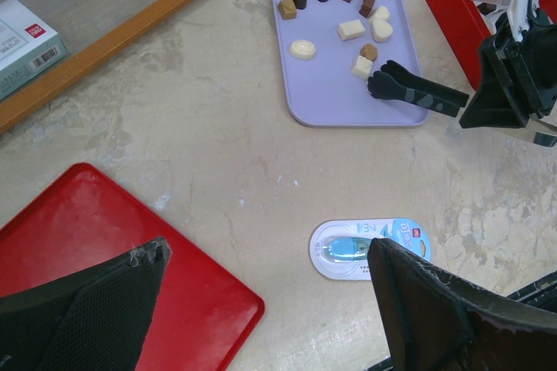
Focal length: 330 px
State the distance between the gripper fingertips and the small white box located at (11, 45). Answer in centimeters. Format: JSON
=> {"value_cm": 34.1}
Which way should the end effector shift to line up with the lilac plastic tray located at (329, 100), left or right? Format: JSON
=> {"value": "right"}
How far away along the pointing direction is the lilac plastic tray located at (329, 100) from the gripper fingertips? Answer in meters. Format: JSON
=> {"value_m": 0.313}
